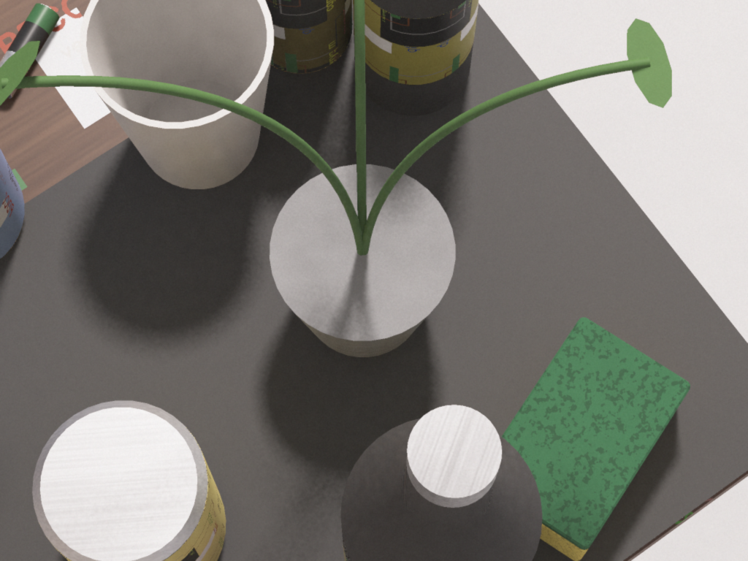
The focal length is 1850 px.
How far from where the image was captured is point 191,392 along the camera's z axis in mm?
900

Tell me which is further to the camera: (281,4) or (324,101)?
(324,101)

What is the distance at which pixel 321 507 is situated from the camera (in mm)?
883

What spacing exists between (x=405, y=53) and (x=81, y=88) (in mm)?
183

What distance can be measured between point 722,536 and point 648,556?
0.067 meters

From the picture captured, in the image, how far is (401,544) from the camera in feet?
2.155

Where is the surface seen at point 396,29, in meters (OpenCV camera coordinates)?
(0.010, -0.115, 0.848)

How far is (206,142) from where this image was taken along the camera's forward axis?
848 millimetres

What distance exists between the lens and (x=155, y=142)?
0.847 m

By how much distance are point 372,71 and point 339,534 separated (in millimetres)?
227

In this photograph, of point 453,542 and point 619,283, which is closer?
point 453,542

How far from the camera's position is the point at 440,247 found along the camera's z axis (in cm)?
84.2

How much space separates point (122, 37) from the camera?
875mm

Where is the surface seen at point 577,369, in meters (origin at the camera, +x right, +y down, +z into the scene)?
(0.095, 0.041, 0.862)

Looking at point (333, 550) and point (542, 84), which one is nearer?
point (542, 84)

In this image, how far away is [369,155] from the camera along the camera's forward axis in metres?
0.937

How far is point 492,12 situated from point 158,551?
104.4cm

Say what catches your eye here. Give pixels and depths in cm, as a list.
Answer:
- bottle [441, 494]: 58.1 cm
- sponge [591, 430]: 85.3 cm
